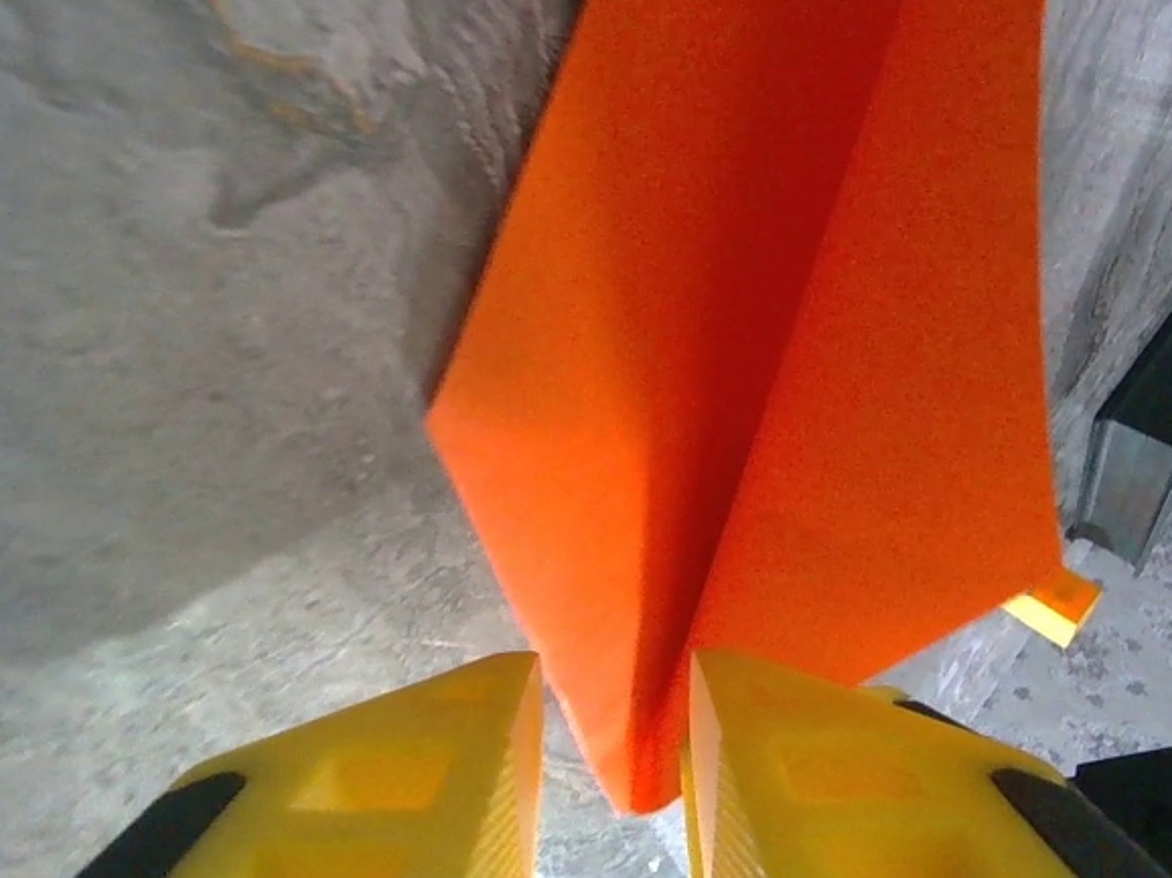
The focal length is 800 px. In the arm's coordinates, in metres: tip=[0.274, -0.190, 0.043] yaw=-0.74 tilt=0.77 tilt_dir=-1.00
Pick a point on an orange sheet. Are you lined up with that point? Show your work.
Orange sheet: at (751, 347)
Going straight down, the gripper lands at: (461, 549)
Gap right in the image ≈ 0.045 m
Gap up in the image ≈ 0.019 m
Image right, in the arm's axes = (cos(yaw), sin(yaw)) = (cos(-0.74), sin(-0.74)) = (0.738, -0.674)
Image up, in the arm's axes = (-sin(yaw), cos(yaw)) = (0.674, 0.738)
Move = gap right × image right + gap up × image up = 0.045 × (0.738, -0.674) + 0.019 × (0.674, 0.738) = (0.046, -0.016) m
Target = tip + move = (0.274, -0.190) + (0.046, -0.016) = (0.320, -0.206) m
Length of the move = √(0.046² + (-0.016)²) = 0.049 m
Lined up (within 0.02 m)? 0.049 ≥ 0.02, so no
